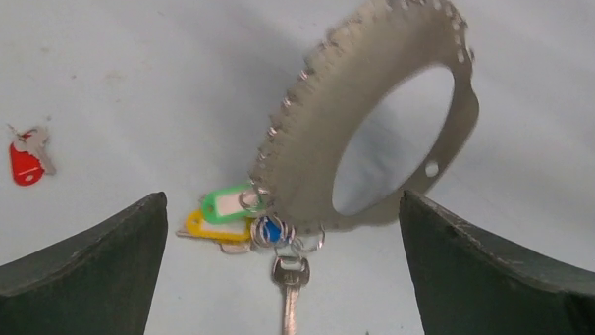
Side of the red-tagged key at (x=27, y=169) with respect to the end effector: left or right?
left
How far in front of the end effector tip, along its axis, is the red-tagged key at (x=27, y=169) in cm?
approximately 11 cm
